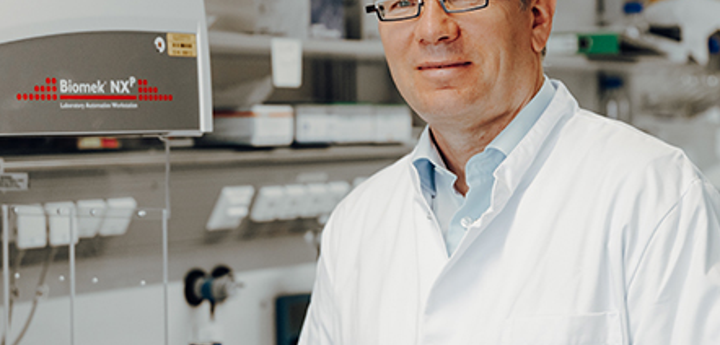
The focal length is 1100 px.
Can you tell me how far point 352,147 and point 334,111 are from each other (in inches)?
3.8

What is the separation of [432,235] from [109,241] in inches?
17.8

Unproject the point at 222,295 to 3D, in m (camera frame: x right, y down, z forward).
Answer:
(-0.27, 0.24, 2.18)

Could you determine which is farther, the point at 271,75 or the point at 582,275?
the point at 271,75

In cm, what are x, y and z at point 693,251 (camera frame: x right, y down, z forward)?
(35, 8, 114)

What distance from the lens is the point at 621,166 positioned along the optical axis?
4.05 feet

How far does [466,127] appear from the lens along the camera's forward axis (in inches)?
50.8

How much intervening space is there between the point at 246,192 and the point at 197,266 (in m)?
0.18

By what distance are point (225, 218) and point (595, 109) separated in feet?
4.74

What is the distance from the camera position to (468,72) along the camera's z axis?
1.23 meters

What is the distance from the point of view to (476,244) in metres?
1.28

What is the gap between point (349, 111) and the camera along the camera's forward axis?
88.3 inches

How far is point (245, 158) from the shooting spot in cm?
204

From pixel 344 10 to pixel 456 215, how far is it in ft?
3.29

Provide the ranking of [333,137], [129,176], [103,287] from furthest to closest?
[333,137]
[129,176]
[103,287]

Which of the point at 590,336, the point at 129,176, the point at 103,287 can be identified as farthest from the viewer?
the point at 129,176

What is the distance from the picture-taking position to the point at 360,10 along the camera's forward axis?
7.43 ft

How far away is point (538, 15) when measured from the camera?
1.30 m

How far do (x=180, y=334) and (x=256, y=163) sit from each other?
1.30 ft

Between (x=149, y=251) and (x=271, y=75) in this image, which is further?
(x=271, y=75)

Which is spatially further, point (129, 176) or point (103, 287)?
point (129, 176)

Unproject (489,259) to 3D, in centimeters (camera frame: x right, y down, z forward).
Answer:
(15, 10, 128)

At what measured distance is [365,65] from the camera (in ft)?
8.44
